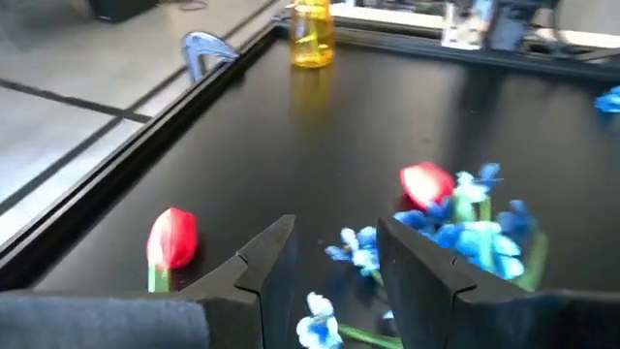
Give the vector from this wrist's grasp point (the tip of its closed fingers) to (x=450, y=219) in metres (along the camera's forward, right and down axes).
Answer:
(0.139, 0.100, 0.014)

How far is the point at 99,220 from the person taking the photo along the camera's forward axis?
0.279 metres

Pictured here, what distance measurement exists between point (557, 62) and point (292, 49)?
0.380 metres

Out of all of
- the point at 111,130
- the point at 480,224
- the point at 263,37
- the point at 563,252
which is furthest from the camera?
the point at 111,130

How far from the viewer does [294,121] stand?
37.6 centimetres

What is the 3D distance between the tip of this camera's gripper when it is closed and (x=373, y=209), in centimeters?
17.9

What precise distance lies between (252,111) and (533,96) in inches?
14.37

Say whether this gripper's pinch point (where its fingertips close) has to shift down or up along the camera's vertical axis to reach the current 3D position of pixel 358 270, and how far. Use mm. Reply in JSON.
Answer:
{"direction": "down", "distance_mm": 53}

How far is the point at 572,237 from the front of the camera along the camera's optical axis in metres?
0.259

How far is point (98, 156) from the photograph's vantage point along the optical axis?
163.9 centimetres

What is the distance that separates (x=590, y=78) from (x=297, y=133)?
0.420 meters

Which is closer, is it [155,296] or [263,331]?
[155,296]

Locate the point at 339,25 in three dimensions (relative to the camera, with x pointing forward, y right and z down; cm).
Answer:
(55.3, 4.9, -26.8)

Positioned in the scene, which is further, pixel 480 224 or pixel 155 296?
pixel 480 224

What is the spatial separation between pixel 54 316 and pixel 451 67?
52.2cm

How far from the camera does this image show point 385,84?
432 millimetres

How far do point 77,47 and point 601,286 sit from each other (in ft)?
10.989

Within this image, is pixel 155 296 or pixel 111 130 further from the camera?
pixel 111 130

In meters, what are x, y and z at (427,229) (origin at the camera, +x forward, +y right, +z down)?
(0.245, 0.090, 0.041)

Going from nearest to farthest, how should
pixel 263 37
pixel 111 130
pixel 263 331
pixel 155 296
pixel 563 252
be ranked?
1. pixel 155 296
2. pixel 263 331
3. pixel 563 252
4. pixel 263 37
5. pixel 111 130

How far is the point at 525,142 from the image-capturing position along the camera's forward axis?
1.129 feet

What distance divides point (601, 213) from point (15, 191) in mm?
2060

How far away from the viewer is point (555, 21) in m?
0.435

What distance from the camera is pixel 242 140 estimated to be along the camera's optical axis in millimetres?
353

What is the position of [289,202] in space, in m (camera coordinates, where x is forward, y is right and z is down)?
(0.291, -0.021, 0.023)

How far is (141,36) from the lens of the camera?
2693 millimetres

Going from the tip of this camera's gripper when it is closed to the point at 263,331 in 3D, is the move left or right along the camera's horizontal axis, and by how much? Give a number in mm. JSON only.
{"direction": "left", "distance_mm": 19}
